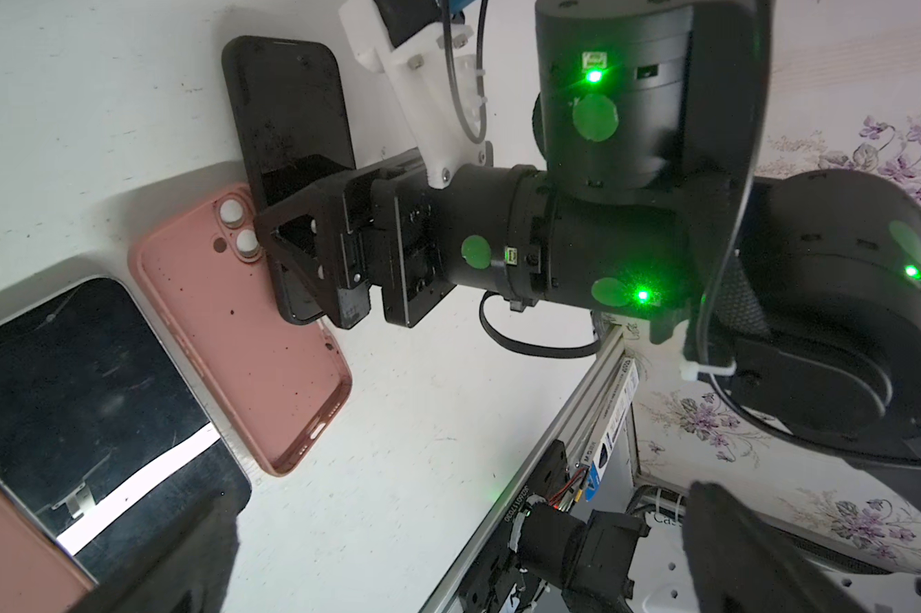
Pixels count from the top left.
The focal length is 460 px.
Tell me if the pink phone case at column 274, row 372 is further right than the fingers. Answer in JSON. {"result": false}
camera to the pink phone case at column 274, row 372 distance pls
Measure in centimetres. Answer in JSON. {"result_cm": 28.1}
